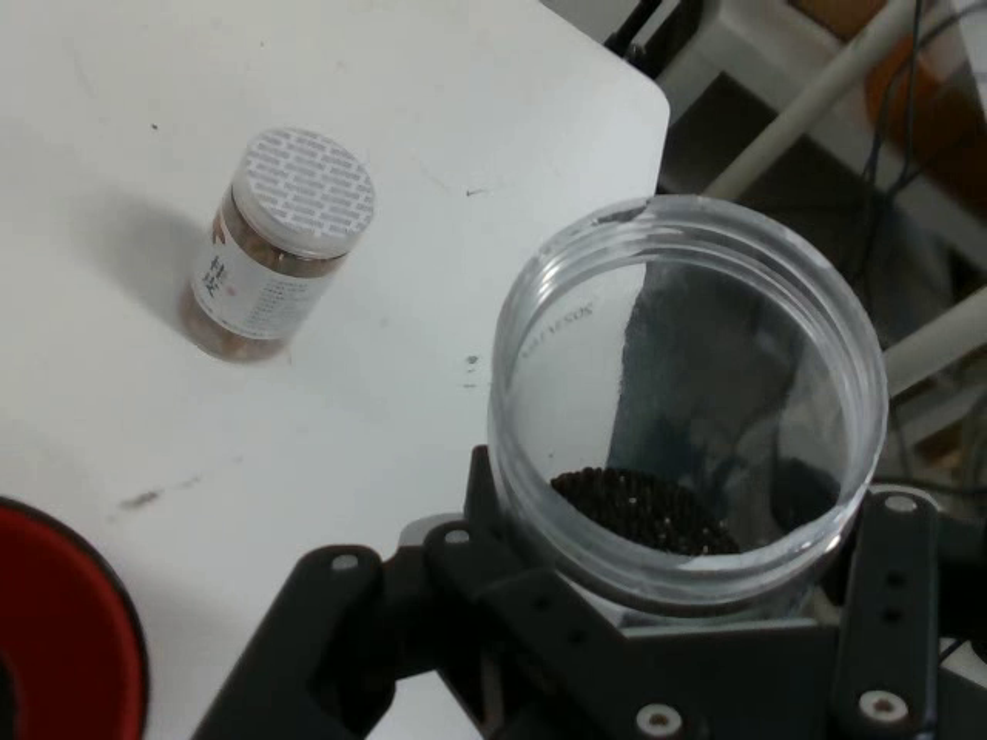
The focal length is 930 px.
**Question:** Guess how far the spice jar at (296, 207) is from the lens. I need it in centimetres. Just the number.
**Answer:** 41.8

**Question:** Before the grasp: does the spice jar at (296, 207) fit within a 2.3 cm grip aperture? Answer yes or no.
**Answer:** no

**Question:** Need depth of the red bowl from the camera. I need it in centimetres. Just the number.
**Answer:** 35.5

